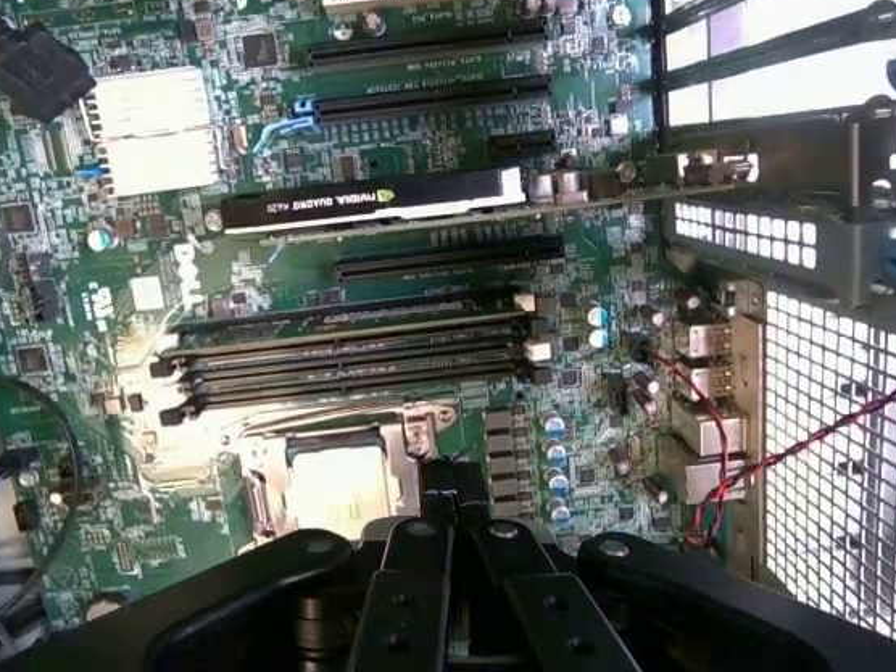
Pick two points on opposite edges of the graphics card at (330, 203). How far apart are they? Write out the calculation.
Physical size ≈ 9.0 cm
Edge pixels: (219, 213), (523, 187)
Size in the image = √((523 - 219)² + (213 - 187)²) = 305 px
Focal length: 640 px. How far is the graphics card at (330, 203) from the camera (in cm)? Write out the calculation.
Distance from the camera = focal length · physical size / size in the image = 640 · 9.0 / 305 = 18.9 cm
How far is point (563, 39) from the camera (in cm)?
24.1
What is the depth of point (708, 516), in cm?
28.1
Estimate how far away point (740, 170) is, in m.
0.185
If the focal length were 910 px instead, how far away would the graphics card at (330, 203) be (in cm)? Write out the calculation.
Distance from the camera = focal length · physical size / size in the image = 910 · 9.0 / 305 = 26.9 cm
